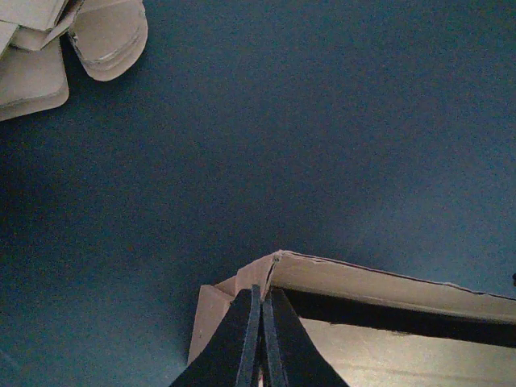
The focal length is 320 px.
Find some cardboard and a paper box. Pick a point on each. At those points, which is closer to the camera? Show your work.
Cardboard: at (33, 76), depth ≈ 19.4 cm
Paper box: at (369, 356), depth ≈ 12.7 cm
Comparison: 12.7 < 19.4
Answer: paper box
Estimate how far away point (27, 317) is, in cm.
17.9
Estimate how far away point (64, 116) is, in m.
0.207
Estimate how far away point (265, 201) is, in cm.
23.3
